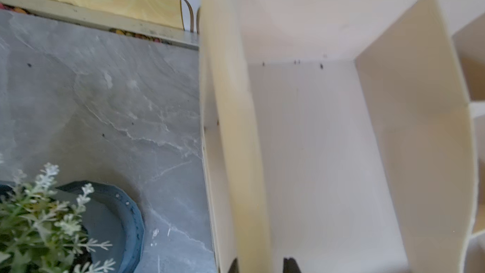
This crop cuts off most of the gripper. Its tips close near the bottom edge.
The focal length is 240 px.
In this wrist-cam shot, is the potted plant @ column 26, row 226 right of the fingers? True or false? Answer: false
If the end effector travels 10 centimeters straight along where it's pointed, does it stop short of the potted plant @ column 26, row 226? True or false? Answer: false
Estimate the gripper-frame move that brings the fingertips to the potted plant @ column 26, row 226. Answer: 15.7 centimeters to the left, 3.2 centimeters down and 5.3 centimeters forward
